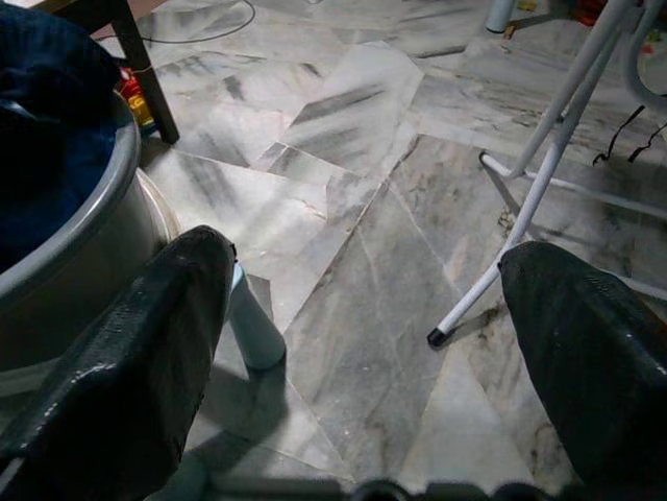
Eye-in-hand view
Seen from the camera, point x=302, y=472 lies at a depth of 703 millimetres.
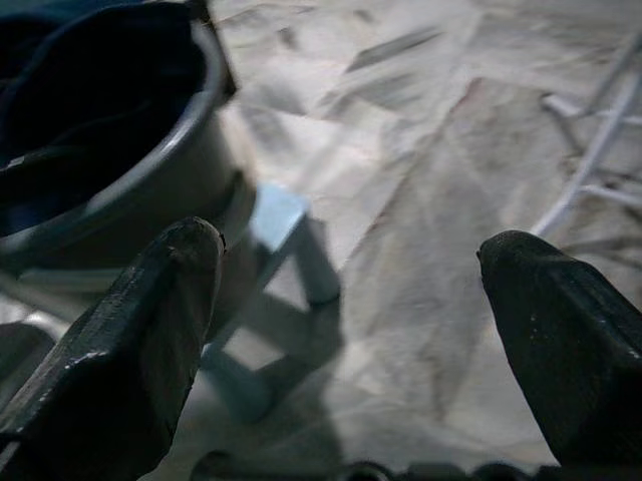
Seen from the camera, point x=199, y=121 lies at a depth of 313 millimetres.
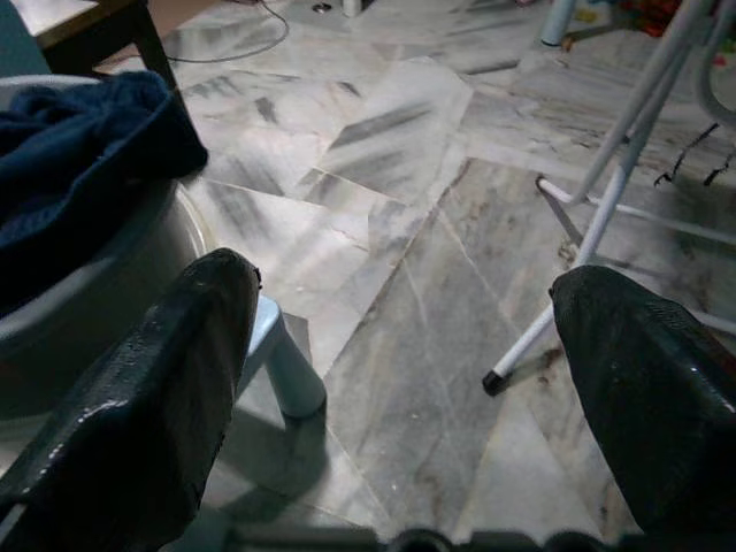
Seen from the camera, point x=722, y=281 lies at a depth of 950 millimetres.
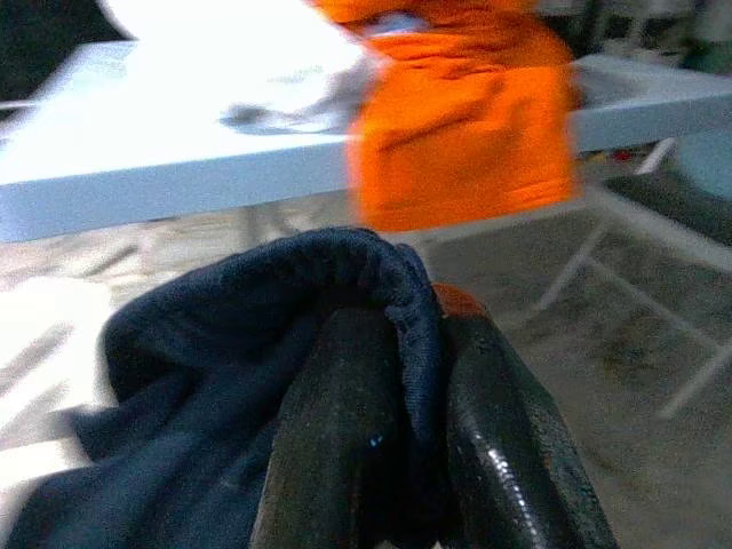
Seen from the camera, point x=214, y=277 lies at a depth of 91 millimetres.
